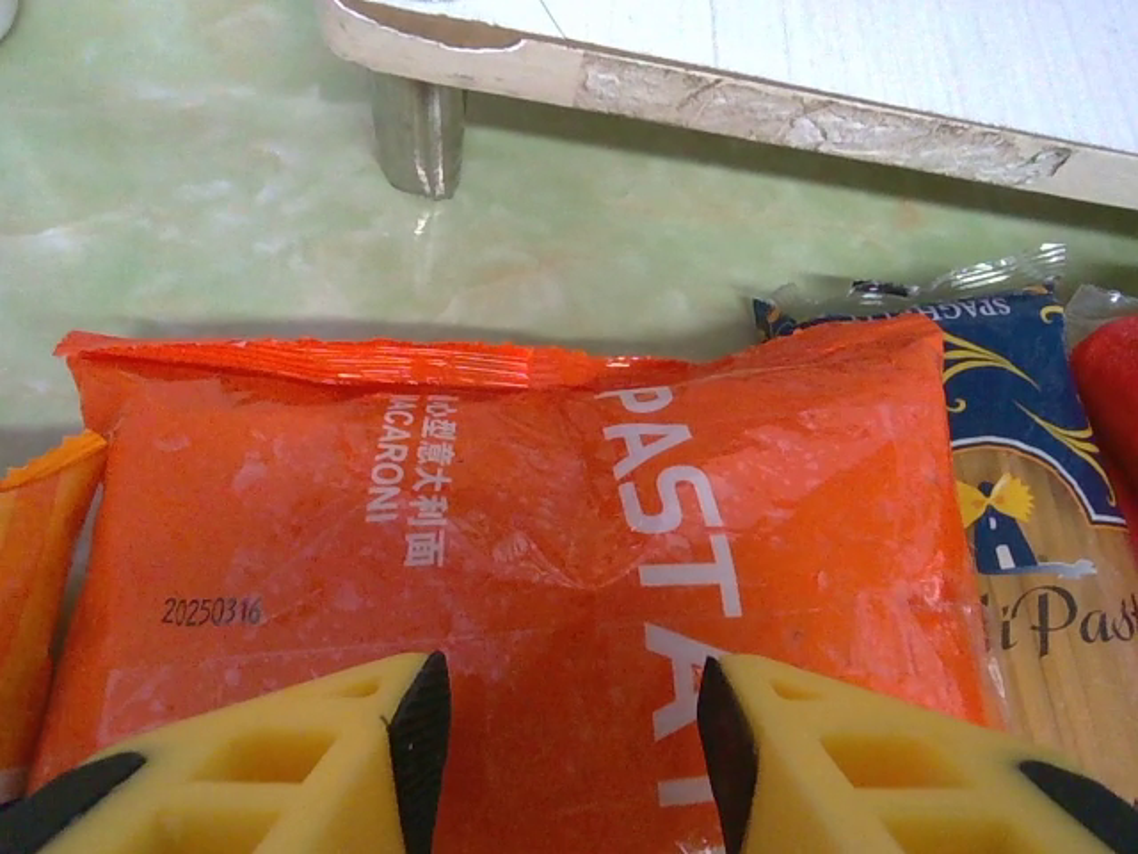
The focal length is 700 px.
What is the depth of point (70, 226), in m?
0.173
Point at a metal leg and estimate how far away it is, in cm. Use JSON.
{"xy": [416, 114], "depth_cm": 17.4}
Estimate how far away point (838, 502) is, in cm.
12.1
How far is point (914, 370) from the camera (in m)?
0.144
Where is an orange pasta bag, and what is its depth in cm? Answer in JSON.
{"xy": [575, 523], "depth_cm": 11.3}
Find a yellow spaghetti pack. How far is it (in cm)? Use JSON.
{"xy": [1044, 525], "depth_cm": 15.4}
